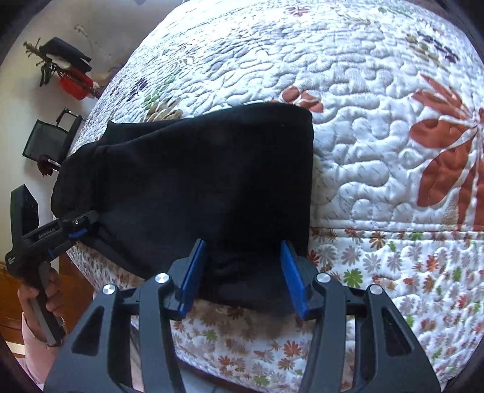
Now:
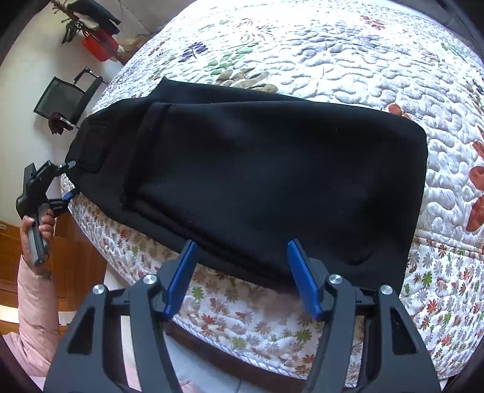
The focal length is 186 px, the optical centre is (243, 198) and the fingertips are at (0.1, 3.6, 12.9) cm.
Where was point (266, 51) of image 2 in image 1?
[184, 76]
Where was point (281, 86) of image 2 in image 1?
[185, 109]
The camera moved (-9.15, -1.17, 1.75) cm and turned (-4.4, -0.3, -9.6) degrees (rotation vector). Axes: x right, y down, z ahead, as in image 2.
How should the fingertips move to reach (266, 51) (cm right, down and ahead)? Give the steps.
Match in image 1: (184, 76)
Lens distortion: too large to triangulate
Depth ≈ 20.7 cm
Right of the camera ≈ 3.5 cm
Down from the camera ≈ -21.6 cm
From the fingertips = (right, down, depth) - fingertips = (3.5, -21.6, 20.7) - (0.1, 3.6, 12.9) = (3.4, -25.2, 7.8) cm
Between the fingers? no
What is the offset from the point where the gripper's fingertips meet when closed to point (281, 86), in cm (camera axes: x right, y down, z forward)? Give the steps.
Match in image 1: (185, 109)
Lens distortion: too large to triangulate
Depth ≈ 17.8 cm
Right of the camera ≈ 4.2 cm
Down from the camera ≈ -12.5 cm
From the fingertips = (right, down, depth) - fingertips = (4.2, -12.5, 17.8) - (0.1, 3.6, 12.9) = (4.1, -16.1, 4.9) cm
Between the fingers? no
